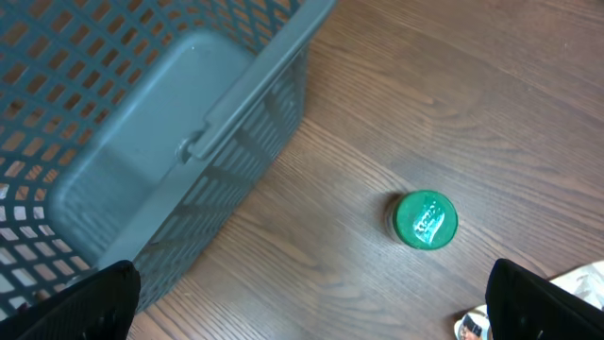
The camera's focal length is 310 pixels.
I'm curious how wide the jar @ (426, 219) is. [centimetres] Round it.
about 7 centimetres
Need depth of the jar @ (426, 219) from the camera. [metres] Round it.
about 0.34 metres
